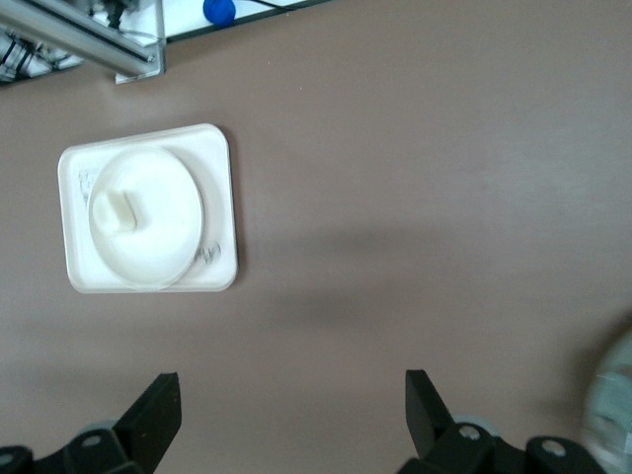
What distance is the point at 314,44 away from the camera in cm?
45.2

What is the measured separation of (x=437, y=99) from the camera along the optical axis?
413mm

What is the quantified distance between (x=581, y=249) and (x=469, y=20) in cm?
26.3

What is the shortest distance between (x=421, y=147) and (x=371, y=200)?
0.080 m

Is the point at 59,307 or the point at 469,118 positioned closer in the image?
the point at 469,118

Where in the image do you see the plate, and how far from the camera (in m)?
(163, 232), 0.528 m

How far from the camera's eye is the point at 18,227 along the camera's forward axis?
0.635 m

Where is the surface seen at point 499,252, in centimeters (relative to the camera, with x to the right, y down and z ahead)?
(19.1, 1.5, 40.3)

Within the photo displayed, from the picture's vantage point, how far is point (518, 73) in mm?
387

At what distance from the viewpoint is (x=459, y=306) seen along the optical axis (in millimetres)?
419

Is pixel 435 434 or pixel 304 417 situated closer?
pixel 435 434

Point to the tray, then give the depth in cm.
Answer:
[222, 159], 49.1 cm

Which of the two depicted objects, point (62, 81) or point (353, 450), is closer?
point (353, 450)

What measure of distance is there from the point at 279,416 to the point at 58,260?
1.414 ft

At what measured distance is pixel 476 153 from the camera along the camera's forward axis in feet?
1.326

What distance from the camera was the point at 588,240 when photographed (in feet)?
1.235

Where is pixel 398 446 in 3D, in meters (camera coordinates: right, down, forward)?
(0.095, 0.247, 0.451)

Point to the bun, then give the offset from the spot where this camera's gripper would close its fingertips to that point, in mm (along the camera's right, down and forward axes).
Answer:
(114,209), offset (-268, -99, 354)

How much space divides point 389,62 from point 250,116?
0.181m

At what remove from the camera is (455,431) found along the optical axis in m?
0.105
